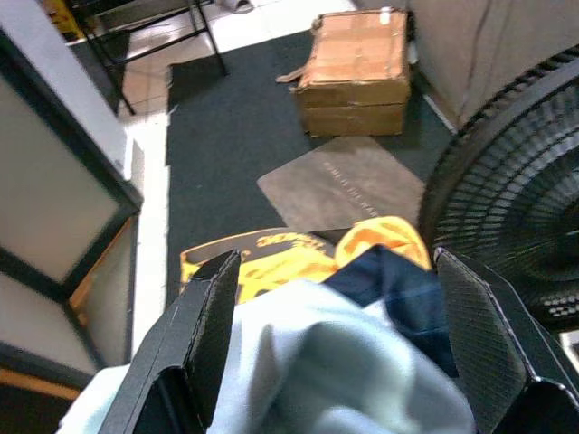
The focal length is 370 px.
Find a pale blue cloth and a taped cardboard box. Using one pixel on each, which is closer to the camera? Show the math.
Pale blue cloth: at (317, 366), depth ≈ 12.8 cm
Taped cardboard box: at (353, 90), depth ≈ 91.2 cm
Comparison: 12.8 < 91.2
Closer: pale blue cloth
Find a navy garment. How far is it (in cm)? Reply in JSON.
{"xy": [378, 275], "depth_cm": 17.7}
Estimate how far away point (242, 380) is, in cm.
11.8
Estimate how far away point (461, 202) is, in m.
0.323
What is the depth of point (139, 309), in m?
0.868
